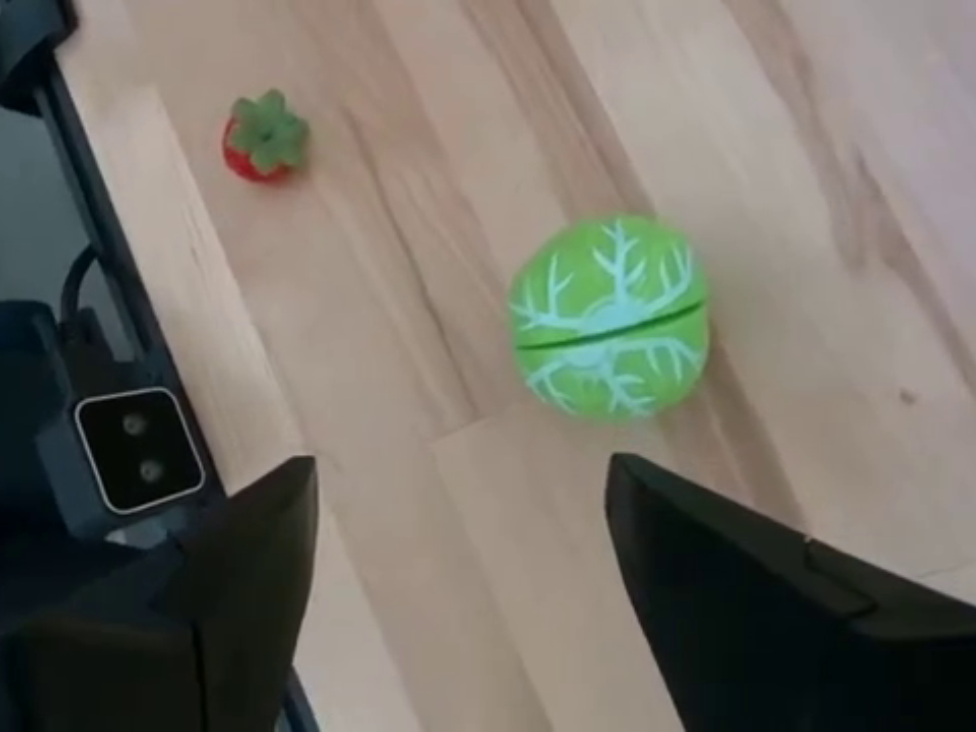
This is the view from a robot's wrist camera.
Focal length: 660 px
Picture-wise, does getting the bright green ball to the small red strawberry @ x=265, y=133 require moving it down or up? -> up
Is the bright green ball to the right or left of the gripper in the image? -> right
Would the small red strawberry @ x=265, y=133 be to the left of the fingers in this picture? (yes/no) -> yes
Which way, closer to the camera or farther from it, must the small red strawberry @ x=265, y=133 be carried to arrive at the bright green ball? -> closer
